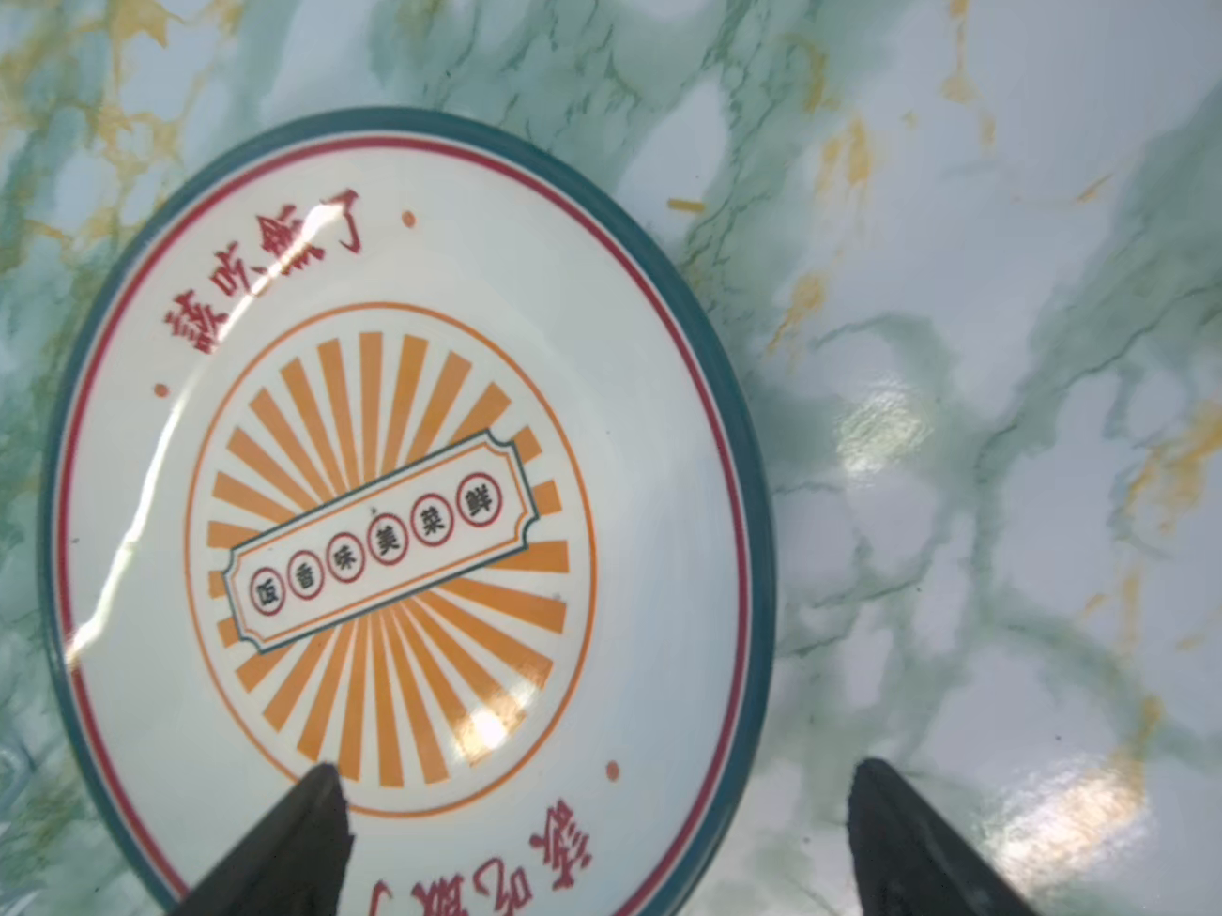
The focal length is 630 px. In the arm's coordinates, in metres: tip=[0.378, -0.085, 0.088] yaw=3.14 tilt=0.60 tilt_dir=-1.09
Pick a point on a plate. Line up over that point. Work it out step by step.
Plate: at (409, 509)
Going straight down, the gripper lands at: (649, 698)
Error right in the image: about -0.063 m
Error up in the image: about 0.037 m
Image right, in the arm's axes = (cos(yaw), sin(yaw)) = (cos(3.14), sin(3.14)) = (-1.000, 0.002)
Image up, in the arm's axes = (-sin(yaw), cos(yaw)) = (-0.002, -1.000)
Move = error right * image right + error up * image up = -0.063 * (-1.000, 0.002) + 0.037 * (-0.002, -1.000) = (0.063, -0.037) m
Target = tip + move = (0.378, -0.085) + (0.063, -0.037) = (0.441, -0.122) m
Distance to move = sqrt(0.063^2 + (-0.037)^2) = 0.073 m
Lined up to begin with (within 0.02 m)? 0.073 >= 0.02, so no
